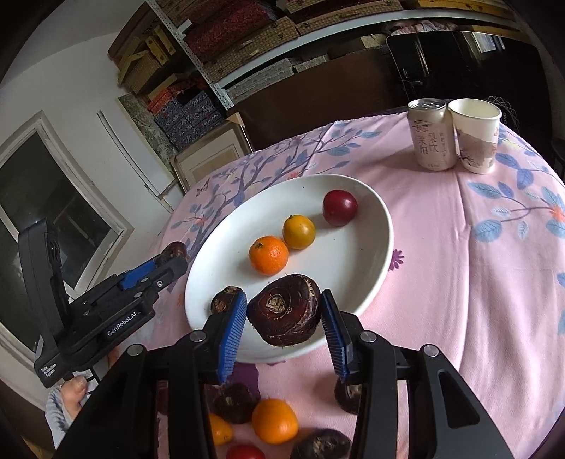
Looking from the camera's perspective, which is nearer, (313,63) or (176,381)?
(176,381)

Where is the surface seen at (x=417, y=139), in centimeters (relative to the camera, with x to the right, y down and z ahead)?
(17.3, -13.1, 22.1)

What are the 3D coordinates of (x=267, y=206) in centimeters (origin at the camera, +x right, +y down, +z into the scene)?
(-2.5, -5.3, 32.9)

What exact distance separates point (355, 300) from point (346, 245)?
0.244ft

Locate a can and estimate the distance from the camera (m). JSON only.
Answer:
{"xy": [429, 133], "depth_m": 0.197}

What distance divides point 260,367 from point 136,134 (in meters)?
1.623

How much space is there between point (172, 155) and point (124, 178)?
1.451 feet

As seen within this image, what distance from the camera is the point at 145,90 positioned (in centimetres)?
105.2

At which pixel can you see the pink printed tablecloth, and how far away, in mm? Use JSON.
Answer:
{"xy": [459, 264], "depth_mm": 149}

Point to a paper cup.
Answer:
(475, 135)

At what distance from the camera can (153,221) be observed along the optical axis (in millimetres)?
1293

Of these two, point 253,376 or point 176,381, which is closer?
point 176,381

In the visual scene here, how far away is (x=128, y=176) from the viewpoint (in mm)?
1116

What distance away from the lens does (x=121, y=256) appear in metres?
1.057

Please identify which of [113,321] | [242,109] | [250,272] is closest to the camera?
[113,321]

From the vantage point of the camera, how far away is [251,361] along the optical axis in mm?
151

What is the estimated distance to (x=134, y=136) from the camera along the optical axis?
3.641 feet

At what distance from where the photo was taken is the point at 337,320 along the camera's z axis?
3.44 inches

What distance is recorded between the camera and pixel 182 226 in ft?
1.658

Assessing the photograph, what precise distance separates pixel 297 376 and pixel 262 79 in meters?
1.245
